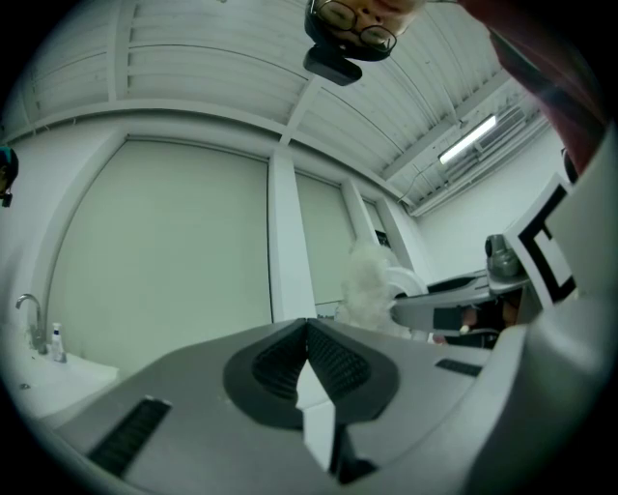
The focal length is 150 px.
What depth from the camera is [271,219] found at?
103.0 centimetres

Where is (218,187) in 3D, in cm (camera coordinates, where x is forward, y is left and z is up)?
(105.5, 75.9, 48.9)

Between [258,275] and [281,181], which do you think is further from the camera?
[281,181]

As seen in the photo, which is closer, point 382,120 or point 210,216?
point 210,216

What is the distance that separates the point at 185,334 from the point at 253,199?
1087 mm

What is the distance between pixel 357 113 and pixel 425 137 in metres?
1.00

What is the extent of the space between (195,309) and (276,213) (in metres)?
0.80

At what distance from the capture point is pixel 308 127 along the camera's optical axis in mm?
1440

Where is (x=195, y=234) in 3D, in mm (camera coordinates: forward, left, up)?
(811, 747, 72)

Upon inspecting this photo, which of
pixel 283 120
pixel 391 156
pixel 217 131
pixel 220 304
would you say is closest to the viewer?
pixel 220 304

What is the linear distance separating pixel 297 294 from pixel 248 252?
0.45m

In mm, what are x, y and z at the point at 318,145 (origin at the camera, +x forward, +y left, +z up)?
(1569, -106, 1220)

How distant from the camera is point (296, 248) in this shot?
977mm

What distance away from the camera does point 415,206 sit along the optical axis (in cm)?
238.9

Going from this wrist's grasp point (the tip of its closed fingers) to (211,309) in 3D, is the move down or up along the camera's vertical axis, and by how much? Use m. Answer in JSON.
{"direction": "down", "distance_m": 0.305}

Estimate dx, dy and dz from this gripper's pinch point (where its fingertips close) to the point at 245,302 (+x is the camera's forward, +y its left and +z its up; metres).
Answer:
(0.694, 0.392, -0.289)

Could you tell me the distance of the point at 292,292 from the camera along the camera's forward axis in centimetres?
81.6

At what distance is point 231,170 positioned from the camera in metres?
1.20

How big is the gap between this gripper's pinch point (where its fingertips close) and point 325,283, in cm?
109.5

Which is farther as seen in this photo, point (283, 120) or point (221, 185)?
point (283, 120)

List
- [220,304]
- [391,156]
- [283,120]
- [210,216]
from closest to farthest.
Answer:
[220,304]
[210,216]
[283,120]
[391,156]

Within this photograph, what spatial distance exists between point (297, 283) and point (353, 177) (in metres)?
1.82

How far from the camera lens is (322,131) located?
1487mm

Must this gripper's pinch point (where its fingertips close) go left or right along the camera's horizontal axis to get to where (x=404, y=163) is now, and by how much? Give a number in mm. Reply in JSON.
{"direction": "right", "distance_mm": 1304}

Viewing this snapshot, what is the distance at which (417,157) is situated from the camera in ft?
4.97

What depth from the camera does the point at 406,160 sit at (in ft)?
5.33

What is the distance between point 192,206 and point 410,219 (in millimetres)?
3223
